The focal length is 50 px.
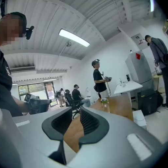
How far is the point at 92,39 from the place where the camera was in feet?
5.898

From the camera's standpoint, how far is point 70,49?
2.024 meters

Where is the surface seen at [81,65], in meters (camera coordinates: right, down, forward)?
(-0.114, -1.122, 2.948)

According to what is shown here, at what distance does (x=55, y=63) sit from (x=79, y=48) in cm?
157.1

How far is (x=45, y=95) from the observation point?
12.489 ft

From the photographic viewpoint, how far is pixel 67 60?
2.775m

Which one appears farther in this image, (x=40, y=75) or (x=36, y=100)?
(x=40, y=75)

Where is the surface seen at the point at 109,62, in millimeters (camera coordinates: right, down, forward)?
(1130, -921, 1964)

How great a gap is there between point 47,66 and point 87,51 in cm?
258.4

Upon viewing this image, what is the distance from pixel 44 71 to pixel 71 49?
2384mm

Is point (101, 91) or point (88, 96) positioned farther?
point (88, 96)

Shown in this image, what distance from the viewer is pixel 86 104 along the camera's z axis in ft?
7.040

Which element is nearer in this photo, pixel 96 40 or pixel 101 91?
pixel 101 91

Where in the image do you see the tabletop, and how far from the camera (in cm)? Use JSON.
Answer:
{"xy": [118, 105], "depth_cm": 55.2}

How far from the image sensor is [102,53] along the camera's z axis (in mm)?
2080

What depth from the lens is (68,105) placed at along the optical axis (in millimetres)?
1747

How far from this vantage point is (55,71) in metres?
3.348

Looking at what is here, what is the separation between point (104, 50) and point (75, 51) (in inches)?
56.56
